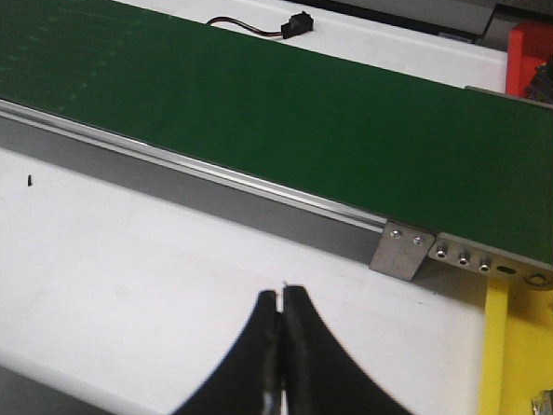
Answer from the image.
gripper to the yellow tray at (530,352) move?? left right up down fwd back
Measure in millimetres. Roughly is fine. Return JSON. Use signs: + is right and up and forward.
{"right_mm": 176, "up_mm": -147, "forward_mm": 175}
